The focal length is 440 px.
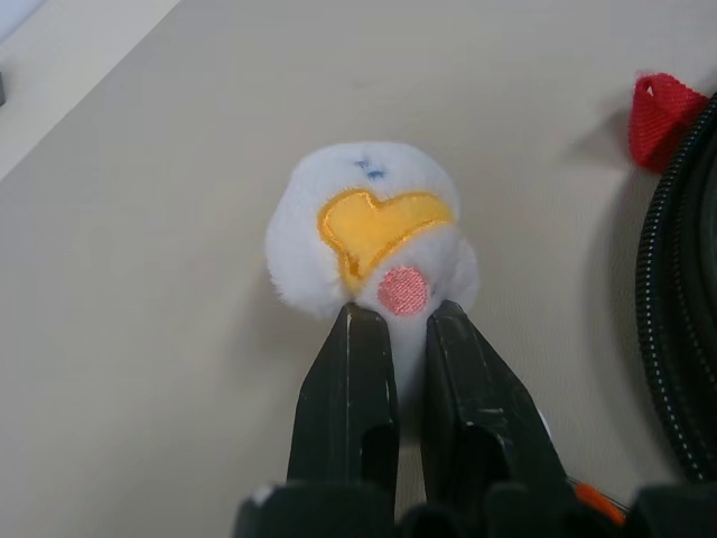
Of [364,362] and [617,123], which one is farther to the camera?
[617,123]

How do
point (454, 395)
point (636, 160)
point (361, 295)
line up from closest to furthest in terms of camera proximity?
point (454, 395), point (361, 295), point (636, 160)

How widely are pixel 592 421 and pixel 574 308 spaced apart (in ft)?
0.088

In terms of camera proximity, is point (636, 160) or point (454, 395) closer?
point (454, 395)

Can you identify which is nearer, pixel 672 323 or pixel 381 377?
pixel 381 377

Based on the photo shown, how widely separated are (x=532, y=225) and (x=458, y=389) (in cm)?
7.1

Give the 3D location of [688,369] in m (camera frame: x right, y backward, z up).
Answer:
(0.068, -0.090, -0.020)

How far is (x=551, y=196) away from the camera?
124 mm

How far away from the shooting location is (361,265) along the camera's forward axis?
0.294 ft

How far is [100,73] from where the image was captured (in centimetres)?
27.5

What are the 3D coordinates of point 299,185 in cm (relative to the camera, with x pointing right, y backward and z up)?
(-1.3, -10.3, 2.0)

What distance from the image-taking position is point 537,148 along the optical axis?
5.21 inches

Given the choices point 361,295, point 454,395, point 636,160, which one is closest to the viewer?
point 454,395

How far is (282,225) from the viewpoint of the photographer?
4.05 inches

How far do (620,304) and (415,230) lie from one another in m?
0.056

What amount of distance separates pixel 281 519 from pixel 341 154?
0.256 feet

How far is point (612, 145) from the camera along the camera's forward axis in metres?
0.125

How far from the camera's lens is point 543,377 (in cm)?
10.3

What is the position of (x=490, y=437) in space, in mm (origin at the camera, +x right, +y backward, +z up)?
(18, -62, -23)

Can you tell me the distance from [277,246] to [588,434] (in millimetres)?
80

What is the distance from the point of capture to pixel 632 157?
0.121 meters

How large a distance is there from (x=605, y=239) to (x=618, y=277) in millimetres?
11

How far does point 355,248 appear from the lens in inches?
3.61
